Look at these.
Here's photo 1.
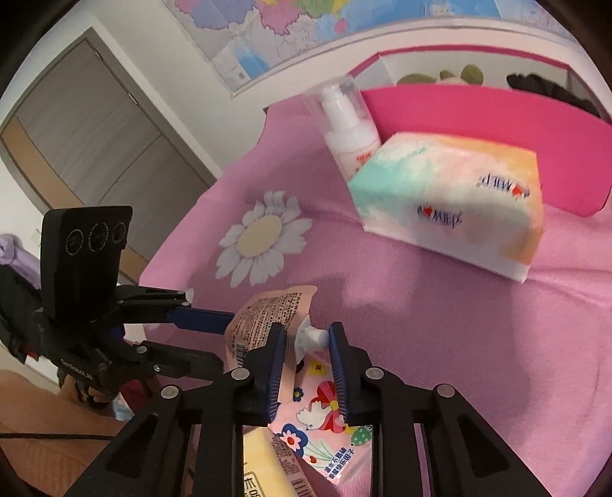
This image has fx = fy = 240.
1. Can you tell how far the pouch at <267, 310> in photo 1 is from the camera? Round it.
about 6 inches
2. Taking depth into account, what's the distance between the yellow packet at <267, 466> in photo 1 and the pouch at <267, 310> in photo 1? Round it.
about 4 inches
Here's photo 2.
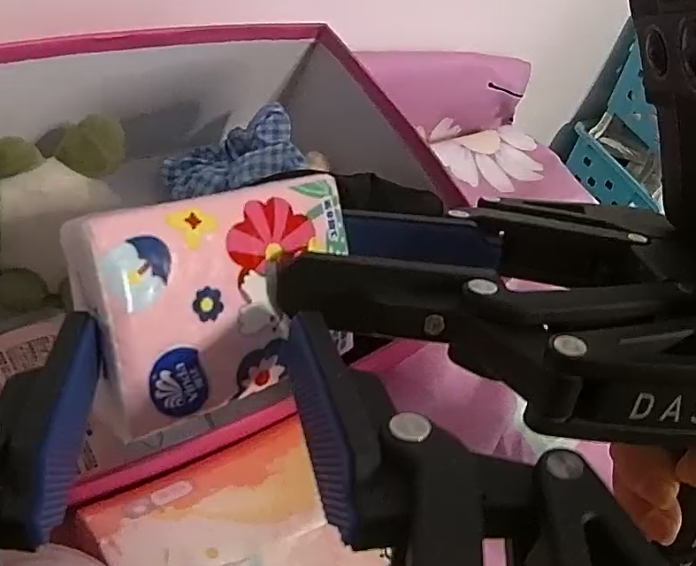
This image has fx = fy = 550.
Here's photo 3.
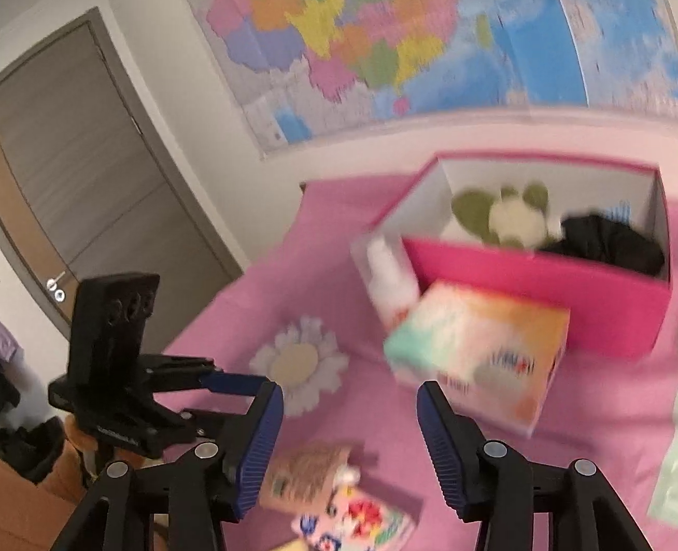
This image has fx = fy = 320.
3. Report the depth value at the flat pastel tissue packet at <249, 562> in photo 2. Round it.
about 6 inches
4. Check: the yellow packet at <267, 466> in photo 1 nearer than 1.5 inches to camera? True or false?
false
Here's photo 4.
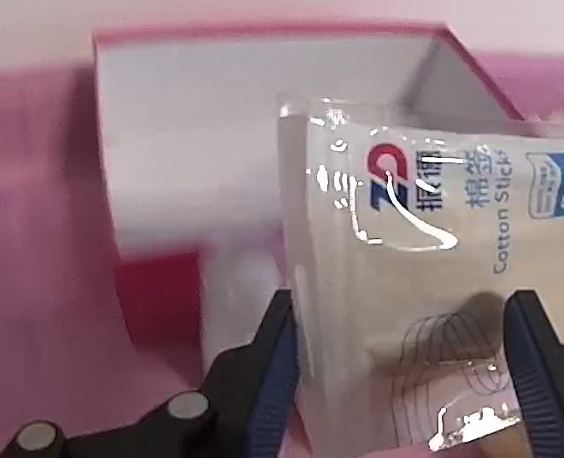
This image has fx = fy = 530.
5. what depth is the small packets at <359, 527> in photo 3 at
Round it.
about 6 inches
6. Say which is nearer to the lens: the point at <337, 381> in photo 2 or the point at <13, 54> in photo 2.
the point at <337, 381> in photo 2
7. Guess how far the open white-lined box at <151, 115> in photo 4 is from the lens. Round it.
about 15 inches
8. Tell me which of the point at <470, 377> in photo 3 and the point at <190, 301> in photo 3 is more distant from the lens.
the point at <190, 301> in photo 3
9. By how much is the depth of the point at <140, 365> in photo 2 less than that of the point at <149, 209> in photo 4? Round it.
10 inches
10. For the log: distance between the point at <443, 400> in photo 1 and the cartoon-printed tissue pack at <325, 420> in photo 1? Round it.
about 2 inches
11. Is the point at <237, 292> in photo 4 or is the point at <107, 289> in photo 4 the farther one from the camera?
the point at <107, 289> in photo 4
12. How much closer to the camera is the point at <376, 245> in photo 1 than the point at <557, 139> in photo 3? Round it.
4 inches
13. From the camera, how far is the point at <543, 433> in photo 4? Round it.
about 3 inches
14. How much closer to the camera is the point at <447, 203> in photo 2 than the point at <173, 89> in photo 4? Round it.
4 inches
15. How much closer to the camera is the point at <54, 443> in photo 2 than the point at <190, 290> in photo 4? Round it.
8 inches
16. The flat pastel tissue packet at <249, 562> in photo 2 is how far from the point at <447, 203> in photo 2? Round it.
about 7 inches
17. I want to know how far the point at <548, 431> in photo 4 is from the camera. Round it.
about 3 inches
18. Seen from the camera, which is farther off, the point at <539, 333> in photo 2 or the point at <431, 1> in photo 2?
the point at <431, 1> in photo 2
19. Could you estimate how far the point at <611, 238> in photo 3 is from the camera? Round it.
about 7 inches
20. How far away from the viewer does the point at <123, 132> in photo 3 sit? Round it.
about 43 inches
